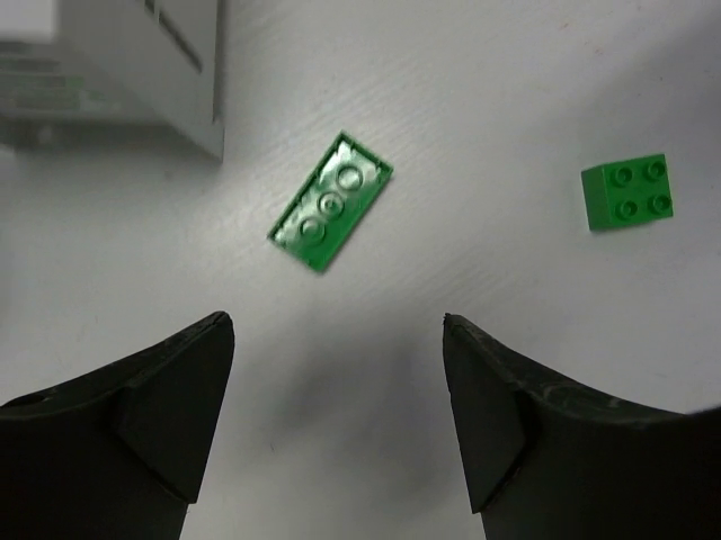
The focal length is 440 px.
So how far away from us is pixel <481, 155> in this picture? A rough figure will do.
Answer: Approximately 9 inches.
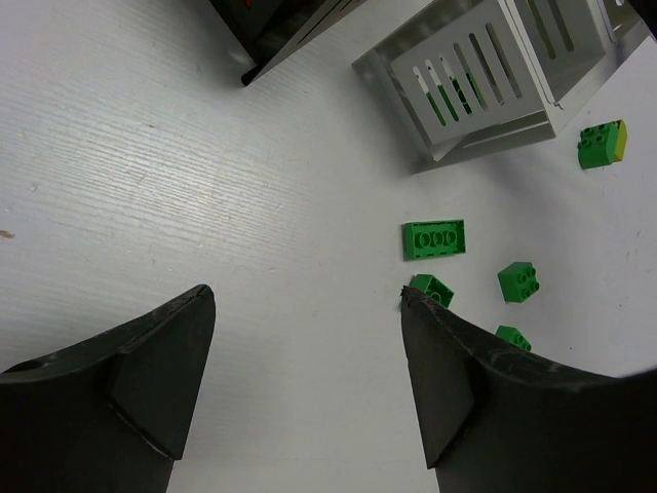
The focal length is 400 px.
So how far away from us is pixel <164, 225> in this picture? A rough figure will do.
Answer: Approximately 10 inches.
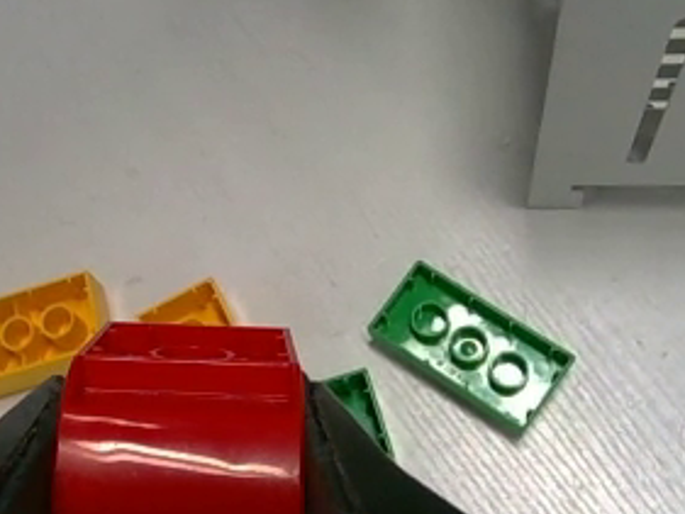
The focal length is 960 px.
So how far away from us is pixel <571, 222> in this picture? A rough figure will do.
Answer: Approximately 14 inches.
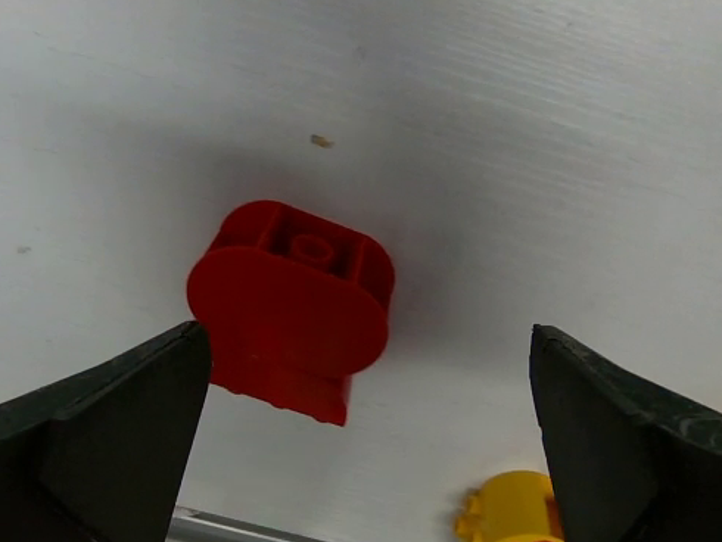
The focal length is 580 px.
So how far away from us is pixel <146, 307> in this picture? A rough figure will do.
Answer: Approximately 9 inches.
